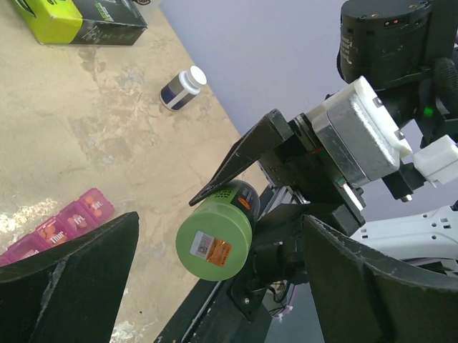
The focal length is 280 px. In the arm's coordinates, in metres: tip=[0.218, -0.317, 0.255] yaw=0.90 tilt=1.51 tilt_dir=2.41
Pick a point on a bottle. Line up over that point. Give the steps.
Bottle: at (182, 89)
Where the gripper would land: (53, 298)
Error right in the image ≈ 0.069 m
Error up in the image ≈ 0.356 m
Image right, in the arm's axes = (cos(yaw), sin(yaw)) = (cos(0.90), sin(0.90)) = (0.622, 0.783)
Image up, in the arm's axes = (-sin(yaw), cos(yaw)) = (-0.783, 0.622)
Move = error right * image right + error up * image up = 0.069 * (0.622, 0.783) + 0.356 * (-0.783, 0.622) = (-0.236, 0.275) m
New position = tip + move = (0.218, -0.317) + (-0.236, 0.275) = (-0.018, -0.042) m
Distance to move = sqrt((-0.236)^2 + 0.275^2) = 0.362 m
Lined up before the move (within 0.02 m)? 0.362 >= 0.02, so no
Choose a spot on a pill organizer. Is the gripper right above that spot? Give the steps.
Pill organizer: at (75, 216)
Where the gripper would land: (53, 298)
Error right in the image ≈ -0.014 m (as if seen from straight overhead; perspective puts the point's pixel right of the landing spot)
Error up in the image ≈ 0.081 m
Image right, in the arm's axes = (cos(yaw), sin(yaw)) = (cos(0.90), sin(0.90)) = (0.622, 0.783)
Image up, in the arm's axes = (-sin(yaw), cos(yaw)) = (-0.783, 0.622)
Move = error right * image right + error up * image up = -0.014 * (0.622, 0.783) + 0.081 * (-0.783, 0.622) = (-0.072, 0.039) m
New position = tip + move = (0.218, -0.317) + (-0.072, 0.039) = (0.146, -0.278) m
Distance to move = sqrt((-0.072)^2 + 0.039^2) = 0.082 m
Lined up (within 0.02 m)? 0.082 >= 0.02, so no
